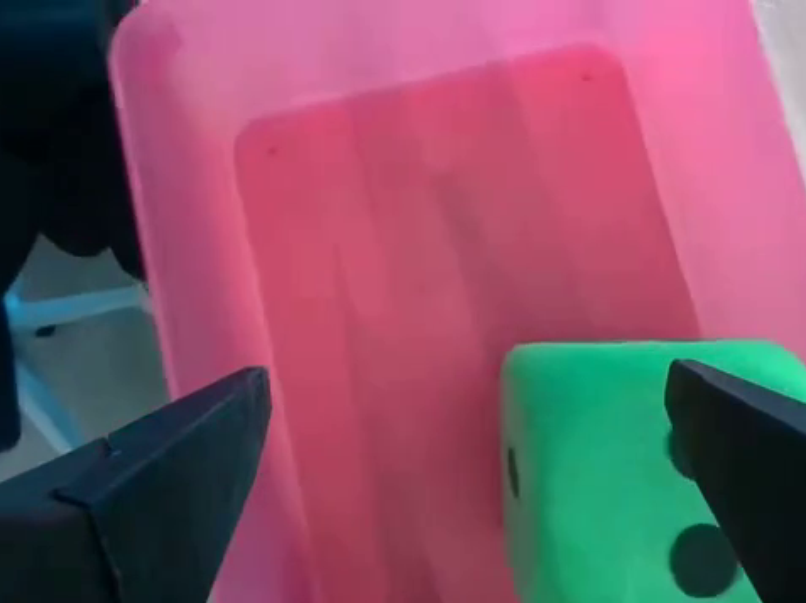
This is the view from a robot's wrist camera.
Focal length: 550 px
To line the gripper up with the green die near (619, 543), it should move 3.4 centimetres right and 4.3 centimetres down.
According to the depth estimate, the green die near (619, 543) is 12.9 centimetres from the camera.
